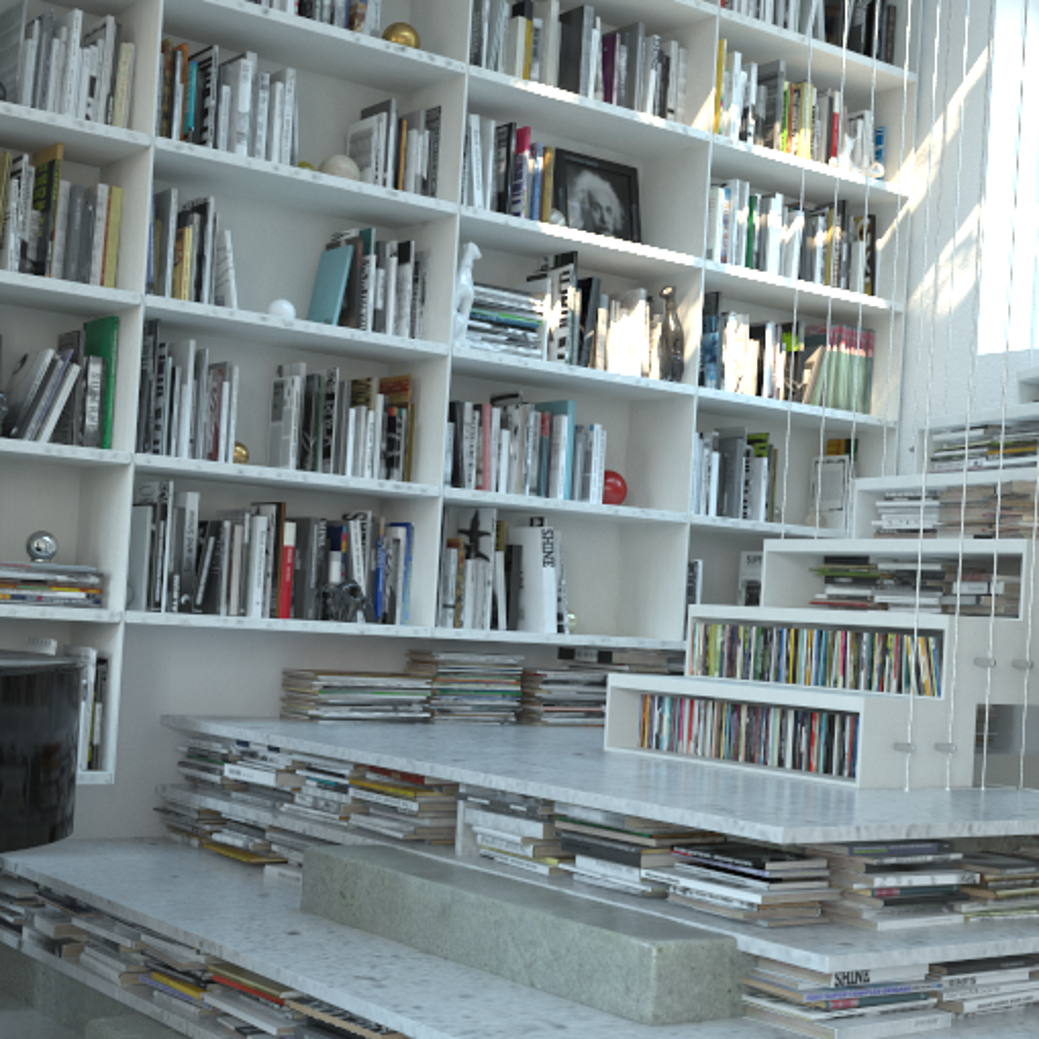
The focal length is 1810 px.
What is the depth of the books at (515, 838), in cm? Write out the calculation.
Edges: (472, 827), (557, 841)
True size ≈ 16.5 cm
Apparent size = √((557 - 472)² + (841 - 827)²) = 86 px
Depth = focal length · true size / apparent size = 1810 · 16.5 / 86 = 347.3 cm
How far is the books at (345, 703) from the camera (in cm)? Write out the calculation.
Edges: (282, 697), (428, 704)
True size ≈ 38.7 cm
Apparent size = √((428 - 282)² + (704 - 697)²) = 146 px
Depth = focal length · true size / apparent size = 1810 · 38.7 / 146 = 479.8 cm
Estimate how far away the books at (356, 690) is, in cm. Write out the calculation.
Edges: (285, 693), (430, 688)
True size ≈ 38.5 cm
Apparent size = √((430 - 285)² + (693 - 688)²) = 145 px
Depth = focal length · true size / apparent size = 1810 · 38.5 / 145 = 480.6 cm
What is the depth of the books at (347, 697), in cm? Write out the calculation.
Edges: (284, 697), (427, 697)
True size ≈ 37.8 cm
Apparent size = 427 - 284 = 143 px
Depth = focal length · true size / apparent size = 1810 · 37.8 / 143 = 478.4 cm
